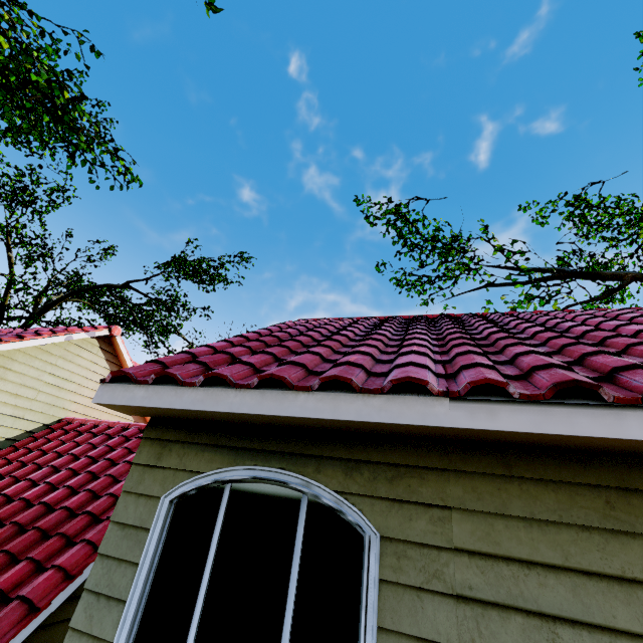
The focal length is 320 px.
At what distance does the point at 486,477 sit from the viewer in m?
2.36

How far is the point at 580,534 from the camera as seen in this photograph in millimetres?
2064

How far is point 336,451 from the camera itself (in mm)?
2740

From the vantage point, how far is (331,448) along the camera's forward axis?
9.07 feet

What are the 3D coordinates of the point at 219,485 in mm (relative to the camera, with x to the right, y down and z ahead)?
(-932, 1501, 2938)

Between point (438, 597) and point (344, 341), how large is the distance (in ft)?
9.13

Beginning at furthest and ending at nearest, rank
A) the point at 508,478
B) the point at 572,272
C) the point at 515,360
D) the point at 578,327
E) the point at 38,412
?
the point at 572,272 > the point at 38,412 > the point at 578,327 > the point at 515,360 > the point at 508,478

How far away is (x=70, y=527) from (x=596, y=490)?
22.6ft

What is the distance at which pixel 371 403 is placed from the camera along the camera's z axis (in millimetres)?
2383

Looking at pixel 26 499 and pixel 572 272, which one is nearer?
pixel 26 499

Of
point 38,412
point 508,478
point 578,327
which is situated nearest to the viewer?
point 508,478

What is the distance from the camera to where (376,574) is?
2236mm

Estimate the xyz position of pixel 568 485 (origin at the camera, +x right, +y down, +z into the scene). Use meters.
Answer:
(1.69, 1.13, 2.21)

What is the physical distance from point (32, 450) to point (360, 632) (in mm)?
9119

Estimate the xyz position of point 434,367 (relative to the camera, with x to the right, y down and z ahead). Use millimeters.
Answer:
(1009, 408, 2871)

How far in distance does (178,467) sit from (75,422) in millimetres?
8112

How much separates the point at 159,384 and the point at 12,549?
450 centimetres

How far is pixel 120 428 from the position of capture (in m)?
8.31

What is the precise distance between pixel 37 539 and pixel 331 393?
233 inches

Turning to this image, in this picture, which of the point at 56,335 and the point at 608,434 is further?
the point at 56,335

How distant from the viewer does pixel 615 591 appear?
190cm

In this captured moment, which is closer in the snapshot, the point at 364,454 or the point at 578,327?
the point at 364,454

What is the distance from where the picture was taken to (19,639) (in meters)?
3.79
